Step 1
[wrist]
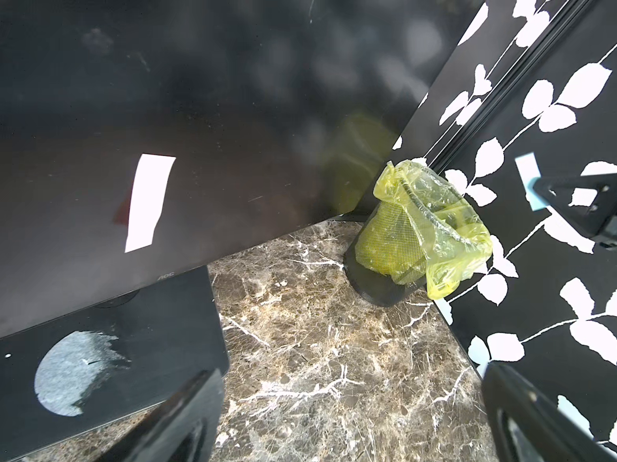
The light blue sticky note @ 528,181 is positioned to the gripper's right.
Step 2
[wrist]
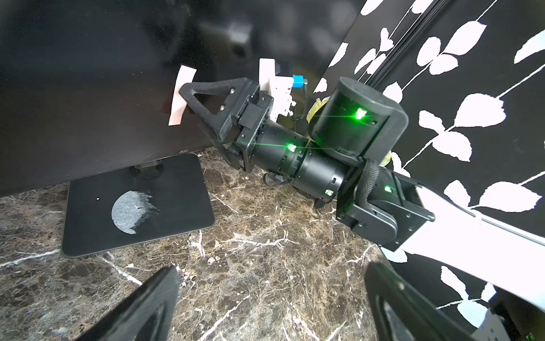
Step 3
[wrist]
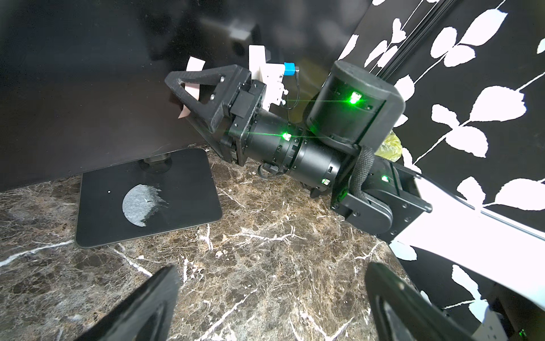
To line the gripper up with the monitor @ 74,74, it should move 17.4cm to the left and 8.0cm up.
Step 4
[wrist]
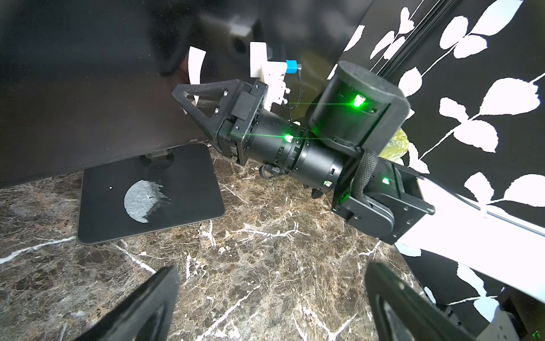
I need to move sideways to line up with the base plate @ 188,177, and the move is 19.4cm to the left.
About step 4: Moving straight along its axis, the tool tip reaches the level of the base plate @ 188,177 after 33.9cm.
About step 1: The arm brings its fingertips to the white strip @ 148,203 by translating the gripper 14.3cm to the left, 1.8cm up and 11.6cm forward.
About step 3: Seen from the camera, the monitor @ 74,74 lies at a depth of 17.0cm.
